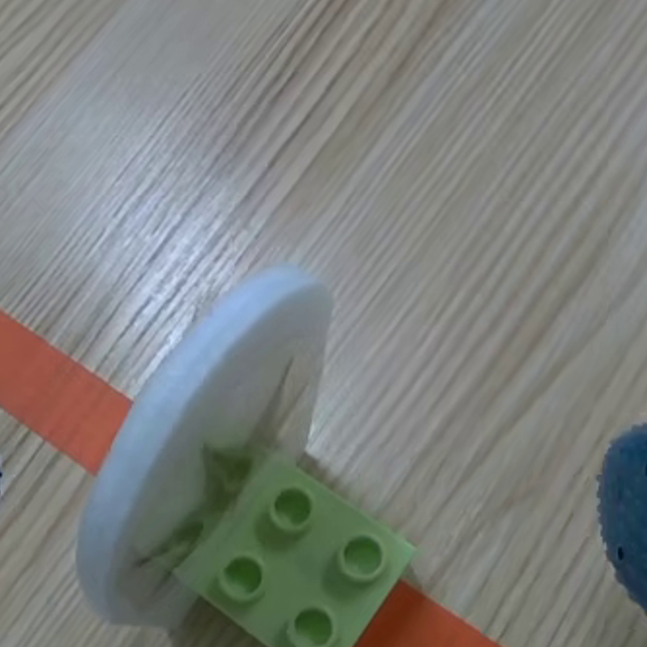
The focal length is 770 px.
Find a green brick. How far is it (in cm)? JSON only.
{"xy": [301, 566], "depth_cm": 14.7}
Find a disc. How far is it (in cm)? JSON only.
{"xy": [204, 440], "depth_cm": 10.8}
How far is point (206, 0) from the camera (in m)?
0.23
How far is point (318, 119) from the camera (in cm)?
20.6
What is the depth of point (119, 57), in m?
0.23
